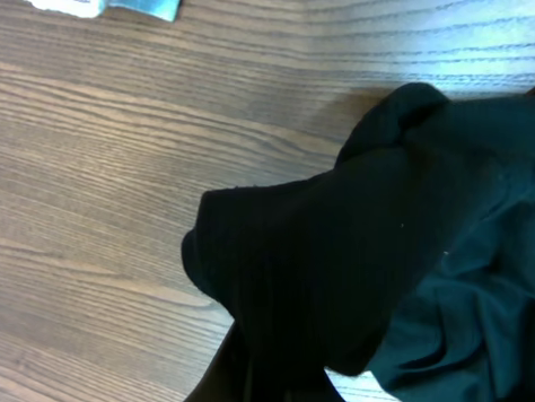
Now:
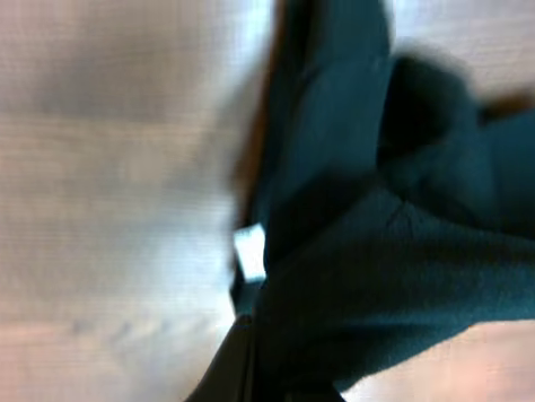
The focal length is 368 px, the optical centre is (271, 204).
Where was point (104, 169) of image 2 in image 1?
[286, 171]
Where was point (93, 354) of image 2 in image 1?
[218, 331]
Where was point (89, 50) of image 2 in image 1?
[309, 70]
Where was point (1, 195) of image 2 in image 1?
[197, 174]
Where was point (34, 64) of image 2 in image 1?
[261, 75]
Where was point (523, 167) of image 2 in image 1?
out of view
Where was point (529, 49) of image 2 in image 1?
out of view
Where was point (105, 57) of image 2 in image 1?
[320, 77]
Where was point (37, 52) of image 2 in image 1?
[267, 65]
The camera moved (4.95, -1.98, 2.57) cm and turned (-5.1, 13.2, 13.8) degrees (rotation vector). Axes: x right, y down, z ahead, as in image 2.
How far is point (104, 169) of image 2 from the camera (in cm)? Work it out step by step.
Match in image 1: (286, 171)
Lens distortion: small
With the camera's turn undone = (286, 171) rotated by (5.1, -13.2, -13.8) degrees = (188, 144)
Disparity in x = 188 - 104 = 84 px
Pixels from centre = 188 - 271 = -83 px
Depth = (focal length · move right - pixels from centre · move ahead) / disparity = (368 · 4.95 - (-83) · 2.57) / 84 = (1821.6 - (-213.31)) / 84 = 2034.91 / 84 = 24.2 cm
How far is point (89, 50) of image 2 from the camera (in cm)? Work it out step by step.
Match in image 1: (309, 70)
Lens distortion: small
With the camera's turn undone = (309, 70) rotated by (5.1, -13.2, -13.8) degrees = (185, 35)
Disparity in x = 185 - 89 = 96 px
Pixels from centre = 185 - 271 = -86 px
Depth = (focal length · move right - pixels from centre · move ahead) / disparity = (368 · 4.95 - (-86) · 2.57) / 96 = (1821.6 - (-221.02)) / 96 = 2042.62 / 96 = 21.3 cm
